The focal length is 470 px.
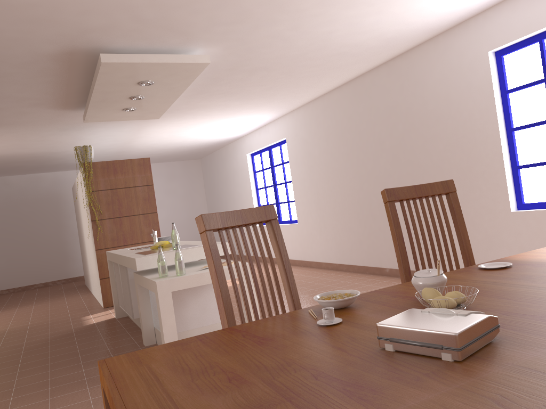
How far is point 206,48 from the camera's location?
4126mm

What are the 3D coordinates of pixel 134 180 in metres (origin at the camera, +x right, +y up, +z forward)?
(-1.96, 0.34, 6.70)

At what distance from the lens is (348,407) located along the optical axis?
0.71 m

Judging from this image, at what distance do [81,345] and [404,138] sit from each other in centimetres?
396

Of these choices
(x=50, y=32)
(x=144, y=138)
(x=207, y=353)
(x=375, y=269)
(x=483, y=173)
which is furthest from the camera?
(x=144, y=138)

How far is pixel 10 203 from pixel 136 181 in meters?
5.08

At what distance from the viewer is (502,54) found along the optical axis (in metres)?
4.16

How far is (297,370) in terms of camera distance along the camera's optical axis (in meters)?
0.90

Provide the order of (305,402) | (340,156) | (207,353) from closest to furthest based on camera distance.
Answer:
1. (305,402)
2. (207,353)
3. (340,156)

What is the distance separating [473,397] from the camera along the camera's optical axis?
2.26 ft

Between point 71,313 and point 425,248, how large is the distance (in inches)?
224

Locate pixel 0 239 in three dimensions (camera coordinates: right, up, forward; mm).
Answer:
(-5784, -742, 10047)

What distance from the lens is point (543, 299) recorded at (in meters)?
1.15

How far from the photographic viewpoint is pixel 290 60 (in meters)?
4.82

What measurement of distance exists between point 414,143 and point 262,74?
71.7 inches

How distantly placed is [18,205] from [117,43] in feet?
25.9

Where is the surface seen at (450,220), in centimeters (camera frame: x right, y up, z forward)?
(181, -16, 483)

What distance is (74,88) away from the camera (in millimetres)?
4725

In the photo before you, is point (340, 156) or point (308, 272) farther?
point (308, 272)

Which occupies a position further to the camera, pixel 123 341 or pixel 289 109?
pixel 289 109

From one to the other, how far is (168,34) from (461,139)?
2.87m

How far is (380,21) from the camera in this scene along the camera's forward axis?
13.3 ft
